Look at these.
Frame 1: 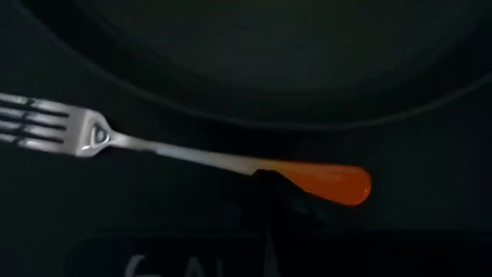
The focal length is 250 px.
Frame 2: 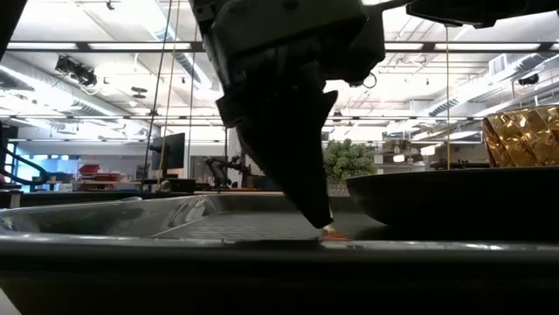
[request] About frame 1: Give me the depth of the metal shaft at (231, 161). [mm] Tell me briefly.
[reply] 114 mm.
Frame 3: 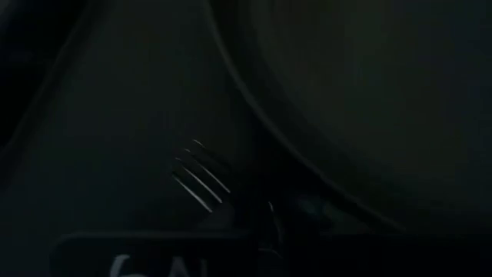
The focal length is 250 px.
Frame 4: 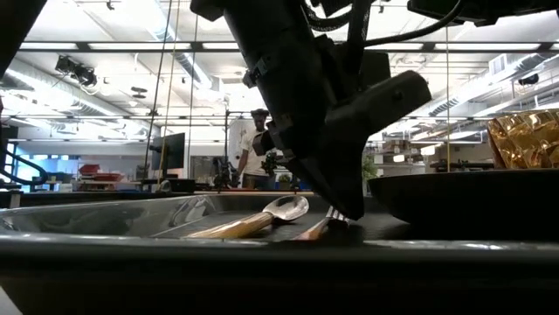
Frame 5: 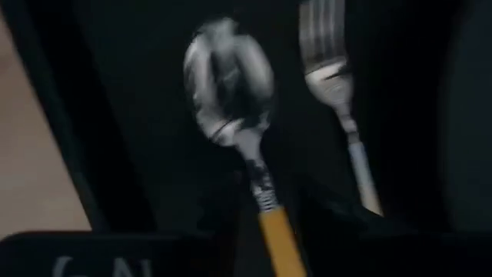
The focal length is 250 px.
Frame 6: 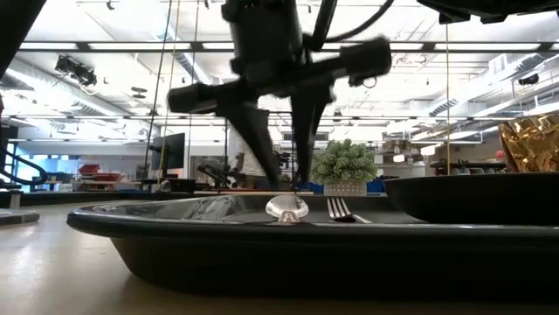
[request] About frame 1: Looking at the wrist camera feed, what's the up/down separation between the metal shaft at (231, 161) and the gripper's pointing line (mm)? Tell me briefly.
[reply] Just 7 mm up.
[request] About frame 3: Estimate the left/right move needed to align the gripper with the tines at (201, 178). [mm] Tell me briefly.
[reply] About 32 mm left, I think.
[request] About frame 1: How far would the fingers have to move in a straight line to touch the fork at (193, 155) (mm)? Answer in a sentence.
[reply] The fork at (193, 155) is 37 mm away.
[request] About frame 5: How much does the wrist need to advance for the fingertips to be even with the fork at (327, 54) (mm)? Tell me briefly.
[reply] 45 mm ahead.
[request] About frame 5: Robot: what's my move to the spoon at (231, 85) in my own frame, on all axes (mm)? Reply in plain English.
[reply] 19 mm left, 39 mm up and 31 mm forward to reach the spoon at (231, 85).
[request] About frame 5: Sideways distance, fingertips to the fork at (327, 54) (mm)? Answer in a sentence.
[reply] It comes to 32 mm right.
